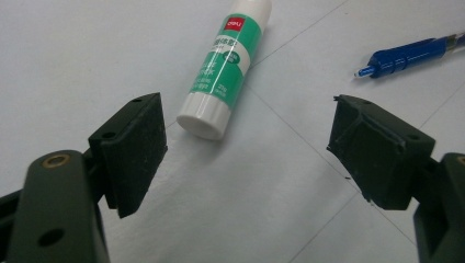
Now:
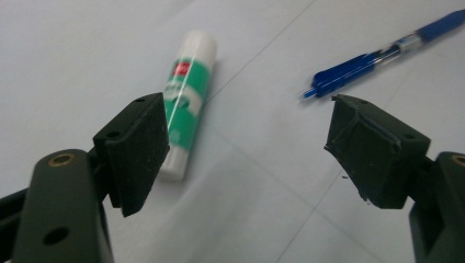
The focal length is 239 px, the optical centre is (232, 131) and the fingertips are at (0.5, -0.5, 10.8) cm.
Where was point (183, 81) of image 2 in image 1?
[236, 36]
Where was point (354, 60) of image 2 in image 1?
[421, 43]
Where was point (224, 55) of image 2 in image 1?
[275, 22]
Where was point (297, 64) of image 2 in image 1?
[354, 40]
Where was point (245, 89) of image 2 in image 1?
[294, 58]
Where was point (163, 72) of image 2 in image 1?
[209, 31]
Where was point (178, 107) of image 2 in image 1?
[228, 61]
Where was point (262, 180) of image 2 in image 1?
[304, 154]
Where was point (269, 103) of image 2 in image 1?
[319, 76]
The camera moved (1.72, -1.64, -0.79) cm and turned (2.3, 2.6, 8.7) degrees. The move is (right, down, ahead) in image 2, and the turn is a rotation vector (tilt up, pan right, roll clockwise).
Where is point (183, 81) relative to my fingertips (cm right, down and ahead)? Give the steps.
Match in image 1: (236, 36)
Lens distortion: small
Corrected for the turn = (236, 36) rotated by (-2.3, -2.6, -8.7) degrees = (212, 48)
Disparity in y = 48 − 81 = -33 px
Pixels from centre = 48 − 131 = -83 px
Depth = (focal length × move down − pixels from centre × move ahead) ÷ disparity = (239 × (-1.64) − (-83) × (-0.79)) ÷ (-33) = (-391.96 − 65.57) ÷ (-33) = -457.53 ÷ (-33) = 13.9 cm
Right of the camera = (x − centre x) × depth ÷ focal length = (183 − 232) × 13.9 ÷ 239 = -2.8 cm
Down from the camera = (y − centre y) × depth ÷ focal length = (81 − 131) × 13.9 ÷ 239 = -2.9 cm
From the fingertips = (right, down, depth) − fingertips = (-2.8, -2.9, 13.9) − (0.5, -0.5, 10.8) = (-3.3, -2.4, 3.1) cm
Would the fingertips close on that exact spot? no
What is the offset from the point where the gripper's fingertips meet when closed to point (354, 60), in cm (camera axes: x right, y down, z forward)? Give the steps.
Match in image 1: (421, 43)
Lens distortion: small
Corrected for the turn = (421, 43) rotated by (-2.3, -2.6, -8.7) degrees = (387, 31)
Disparity in x = 387 − 354 = 33 px
Pixels from centre = 387 − 232 = 155 px
Depth = (focal length × move right − pixels from centre × move ahead) ÷ disparity = (239 × 1.72 − 155 × (-0.79)) ÷ 33 = (411.08 − (-122.45)) ÷ 33 = 533.53 ÷ 33 = 16.2 cm
Right of the camera ≈ 8.4 cm
Down from the camera ≈ -4.9 cm
From the fingertips = (right, down, depth) − fingertips = (8.4, -4.9, 16.2) − (0.5, -0.5, 10.8) = (7.9, -4.4, 5.4) cm
Would the fingertips close on that exact spot? no
